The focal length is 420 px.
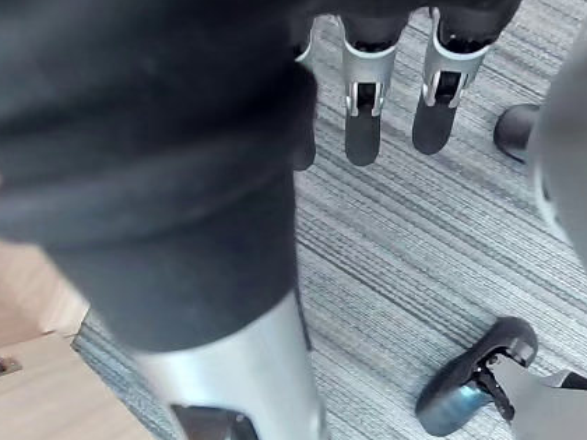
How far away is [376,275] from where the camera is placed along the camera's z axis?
566 millimetres

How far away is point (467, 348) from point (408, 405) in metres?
0.11

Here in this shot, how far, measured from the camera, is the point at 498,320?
523 mm

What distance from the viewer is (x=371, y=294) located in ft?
1.86

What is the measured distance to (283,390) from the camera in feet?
0.29

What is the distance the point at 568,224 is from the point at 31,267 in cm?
66.4

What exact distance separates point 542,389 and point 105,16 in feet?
1.32

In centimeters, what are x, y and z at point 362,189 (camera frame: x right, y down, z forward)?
(9.4, -4.1, 57.7)

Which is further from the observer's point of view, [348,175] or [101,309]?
[348,175]

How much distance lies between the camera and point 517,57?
1.753 feet

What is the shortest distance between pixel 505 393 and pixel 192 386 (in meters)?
0.38

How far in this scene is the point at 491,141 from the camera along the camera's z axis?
538 millimetres

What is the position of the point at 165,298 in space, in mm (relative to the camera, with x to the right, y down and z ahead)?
(-18, 11, 61)

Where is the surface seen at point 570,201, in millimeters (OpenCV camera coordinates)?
(73, -5, 108)

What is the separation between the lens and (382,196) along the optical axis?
0.57 m

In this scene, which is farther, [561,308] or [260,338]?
[561,308]

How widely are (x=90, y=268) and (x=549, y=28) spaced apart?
62.9cm

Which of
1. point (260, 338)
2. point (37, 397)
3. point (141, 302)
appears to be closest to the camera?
point (141, 302)

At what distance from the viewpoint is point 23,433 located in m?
0.46

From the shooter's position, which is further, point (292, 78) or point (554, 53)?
point (554, 53)

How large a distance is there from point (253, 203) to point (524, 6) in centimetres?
61.8

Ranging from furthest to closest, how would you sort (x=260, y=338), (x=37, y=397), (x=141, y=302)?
(x=37, y=397), (x=260, y=338), (x=141, y=302)

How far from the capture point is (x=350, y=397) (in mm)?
569
